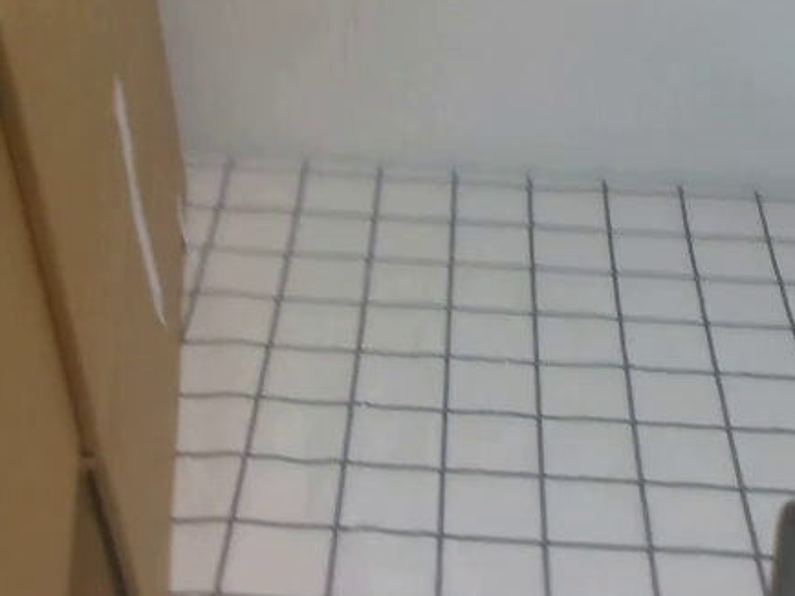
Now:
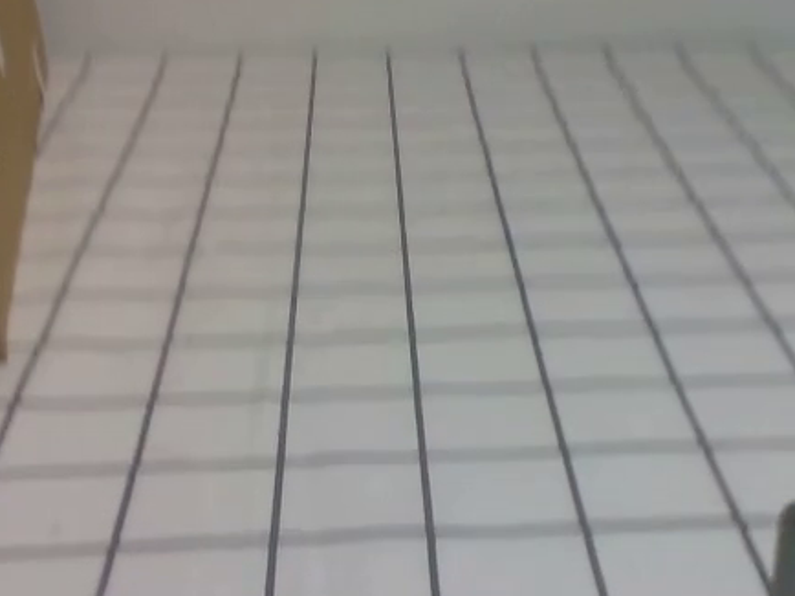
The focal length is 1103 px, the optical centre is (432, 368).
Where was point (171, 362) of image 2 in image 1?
out of view
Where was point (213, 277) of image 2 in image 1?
[360, 575]
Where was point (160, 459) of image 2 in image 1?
out of view
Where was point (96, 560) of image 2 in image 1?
out of view
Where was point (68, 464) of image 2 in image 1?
out of view
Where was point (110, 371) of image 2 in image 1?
out of view
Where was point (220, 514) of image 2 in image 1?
out of view
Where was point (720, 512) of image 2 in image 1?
out of view
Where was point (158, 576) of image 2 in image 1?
out of view
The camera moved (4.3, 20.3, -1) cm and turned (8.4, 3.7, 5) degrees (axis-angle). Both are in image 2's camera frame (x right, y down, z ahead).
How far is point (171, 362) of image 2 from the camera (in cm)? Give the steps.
Match in image 1: out of view, so can't triangulate
Estimated depth ~ 42.0 cm
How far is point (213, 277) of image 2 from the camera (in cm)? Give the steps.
Match in image 1: (360, 575)
Lens distortion: small
Corrected for the turn = (360, 575) rotated by (-8.4, -3.7, -5) degrees = (310, 759)
Shift in y = 759 - 277 = 482 px
Pixels from centre = 759 - 368 = 391 px
Depth = (focal length * move down - pixels from centre * move ahead) / shift = (1103 * 20.3 - 391 * (-1)) / 482 = (22390.9 - (-391)) / 482 = 22781.9 / 482 = 47.3 cm
